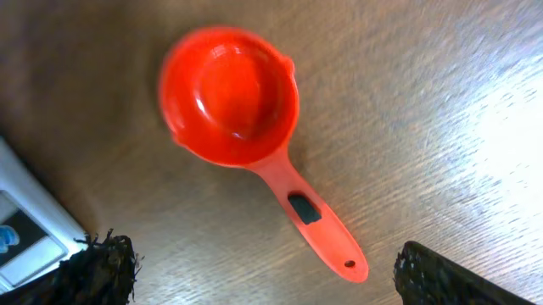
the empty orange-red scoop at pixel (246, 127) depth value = 145 millimeters
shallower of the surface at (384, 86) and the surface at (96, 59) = the surface at (384, 86)
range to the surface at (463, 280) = 65 millimeters
